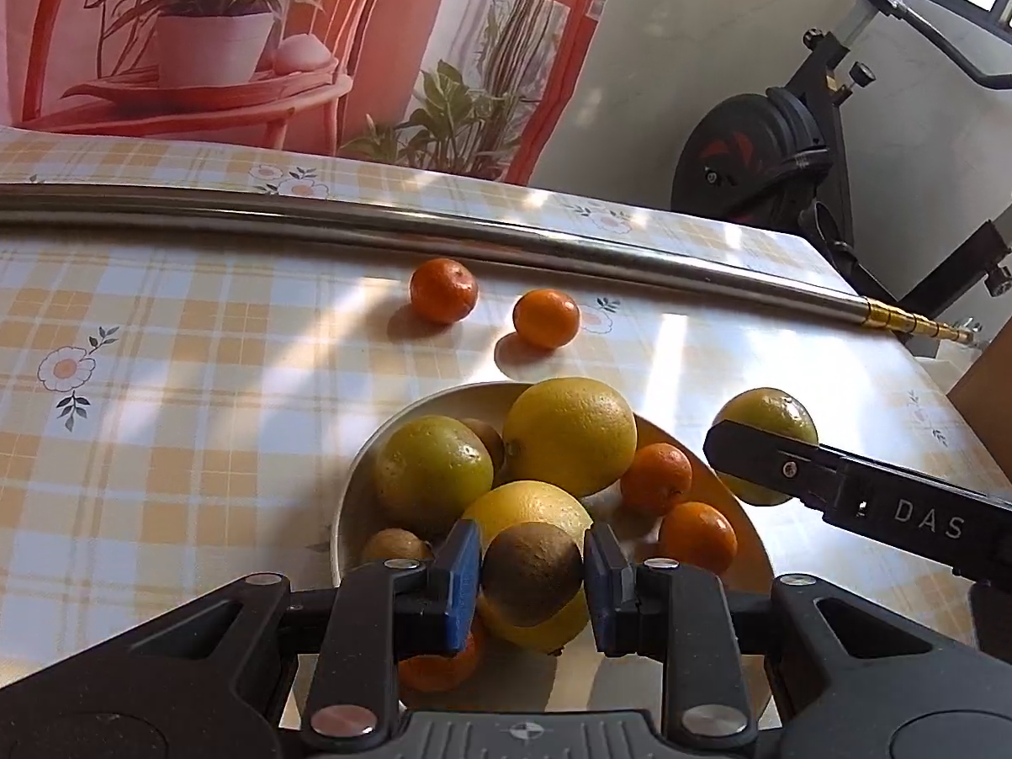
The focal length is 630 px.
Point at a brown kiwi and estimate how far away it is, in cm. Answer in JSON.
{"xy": [393, 540], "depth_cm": 21.5}
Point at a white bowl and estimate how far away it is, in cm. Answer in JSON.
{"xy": [514, 677], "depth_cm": 21.9}
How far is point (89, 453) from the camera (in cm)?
22.2
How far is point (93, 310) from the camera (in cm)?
27.7
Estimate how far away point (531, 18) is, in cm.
86.1
